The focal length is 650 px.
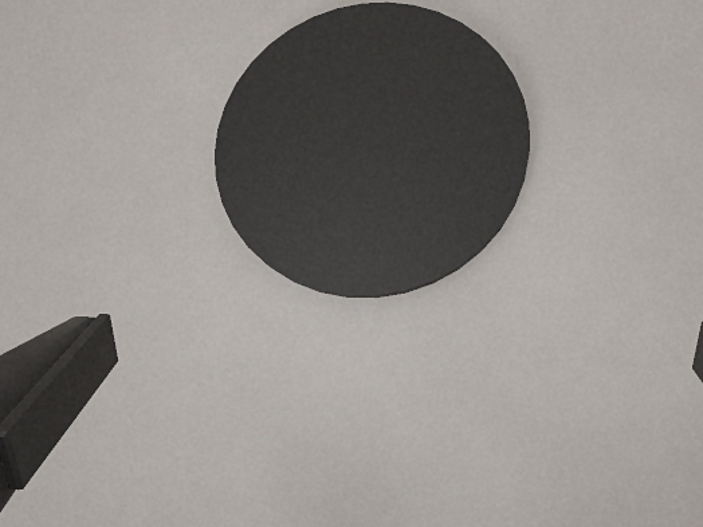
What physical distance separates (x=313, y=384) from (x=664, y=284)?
0.109 m

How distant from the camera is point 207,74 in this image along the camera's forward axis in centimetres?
23.6

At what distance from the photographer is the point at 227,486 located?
199 millimetres

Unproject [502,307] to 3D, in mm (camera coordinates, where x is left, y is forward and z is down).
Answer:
(-46, 196, 13)

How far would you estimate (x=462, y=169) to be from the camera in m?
0.205

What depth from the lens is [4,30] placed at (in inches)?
10.15

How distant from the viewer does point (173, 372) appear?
0.691 feet

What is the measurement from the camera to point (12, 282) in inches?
9.03

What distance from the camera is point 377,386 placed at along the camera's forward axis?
0.647ft

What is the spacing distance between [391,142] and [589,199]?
66 millimetres

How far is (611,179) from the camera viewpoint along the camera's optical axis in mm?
199

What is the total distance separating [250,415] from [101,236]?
0.081 m

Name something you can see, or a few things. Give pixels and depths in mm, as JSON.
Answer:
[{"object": "coaster", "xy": [372, 149], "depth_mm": 213}]

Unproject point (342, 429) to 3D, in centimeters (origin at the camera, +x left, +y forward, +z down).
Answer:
(0.2, 19.6, 4.9)
